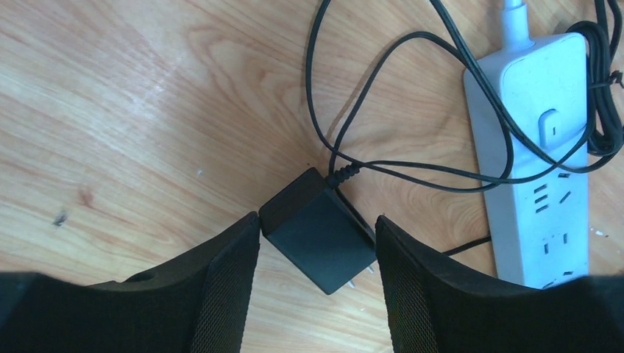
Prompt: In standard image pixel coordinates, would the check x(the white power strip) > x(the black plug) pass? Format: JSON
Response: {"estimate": "yes"}

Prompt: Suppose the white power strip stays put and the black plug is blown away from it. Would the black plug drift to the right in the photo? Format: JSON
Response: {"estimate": "no"}

